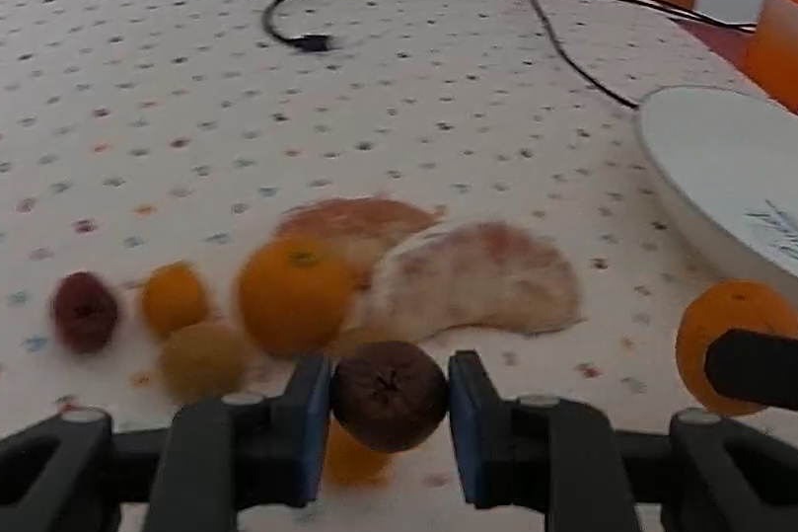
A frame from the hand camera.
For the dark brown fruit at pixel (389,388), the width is 22 mm.
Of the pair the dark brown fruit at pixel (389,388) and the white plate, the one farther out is the white plate.
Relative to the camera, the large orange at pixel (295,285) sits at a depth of 228 mm.
